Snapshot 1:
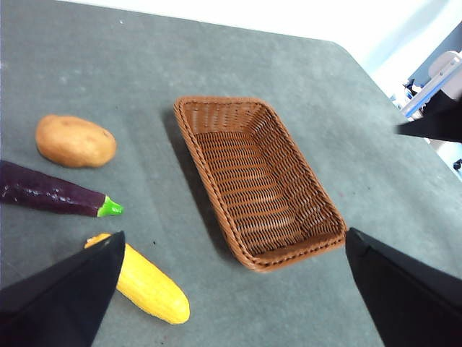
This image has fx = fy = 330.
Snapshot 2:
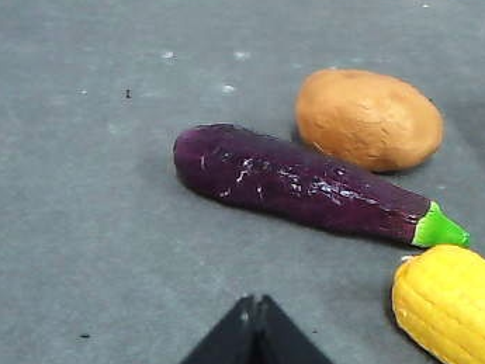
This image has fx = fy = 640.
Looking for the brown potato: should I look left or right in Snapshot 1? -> left
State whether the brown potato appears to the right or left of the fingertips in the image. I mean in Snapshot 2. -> right
